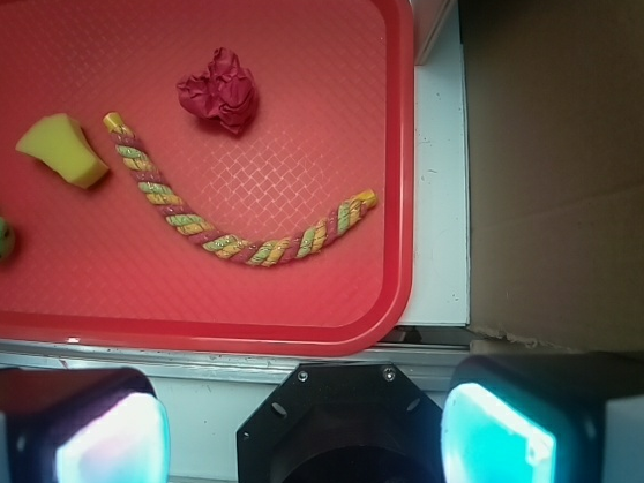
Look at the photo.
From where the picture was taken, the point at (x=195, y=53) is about 31.9 cm away.
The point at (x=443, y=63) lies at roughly 33.5 cm from the camera.
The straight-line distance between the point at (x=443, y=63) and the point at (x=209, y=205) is 23.5 cm.
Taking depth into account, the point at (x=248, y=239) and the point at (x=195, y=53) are 16.8 cm apart.
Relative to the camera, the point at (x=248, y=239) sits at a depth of 30.7 cm.
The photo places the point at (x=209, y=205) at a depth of 30.7 cm.
